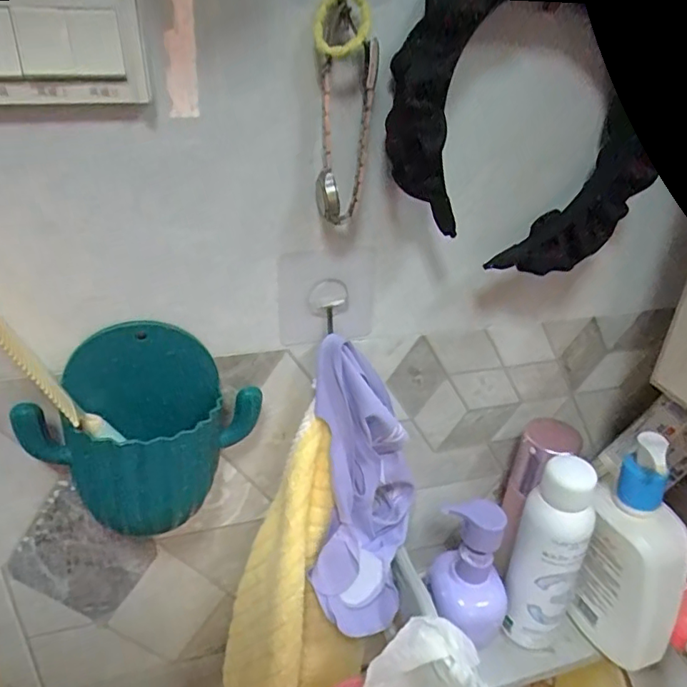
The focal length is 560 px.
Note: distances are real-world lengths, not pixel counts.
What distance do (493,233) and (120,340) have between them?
243 millimetres

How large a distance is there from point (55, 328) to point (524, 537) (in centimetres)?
35.5

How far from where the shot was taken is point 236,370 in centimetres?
36.7

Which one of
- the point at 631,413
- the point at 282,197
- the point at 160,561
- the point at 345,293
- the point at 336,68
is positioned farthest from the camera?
the point at 631,413

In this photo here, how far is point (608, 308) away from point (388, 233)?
0.688 feet

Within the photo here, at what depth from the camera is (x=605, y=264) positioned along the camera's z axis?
420 mm

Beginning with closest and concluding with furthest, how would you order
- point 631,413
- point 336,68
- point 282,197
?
point 336,68, point 282,197, point 631,413

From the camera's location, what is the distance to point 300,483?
1.224 ft

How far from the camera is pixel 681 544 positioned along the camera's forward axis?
15.99 inches

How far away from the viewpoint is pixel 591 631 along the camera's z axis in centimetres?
45.0

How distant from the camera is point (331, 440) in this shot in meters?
0.38

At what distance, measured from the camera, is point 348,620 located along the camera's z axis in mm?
404

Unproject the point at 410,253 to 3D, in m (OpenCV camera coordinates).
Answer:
(0.043, -0.058, 0.359)

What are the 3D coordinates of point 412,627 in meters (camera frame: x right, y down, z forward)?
(0.046, 0.191, 0.377)

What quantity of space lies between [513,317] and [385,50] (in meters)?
0.21

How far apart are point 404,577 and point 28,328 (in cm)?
30.8

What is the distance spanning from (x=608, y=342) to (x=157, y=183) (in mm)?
367

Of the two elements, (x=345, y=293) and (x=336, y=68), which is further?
(x=345, y=293)

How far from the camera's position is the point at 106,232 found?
0.30m

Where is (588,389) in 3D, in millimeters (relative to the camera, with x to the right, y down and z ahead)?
(210, 40, 480)

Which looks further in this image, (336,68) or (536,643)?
(536,643)

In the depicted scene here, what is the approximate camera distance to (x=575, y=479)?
15.23 inches

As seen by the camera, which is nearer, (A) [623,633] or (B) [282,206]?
(B) [282,206]
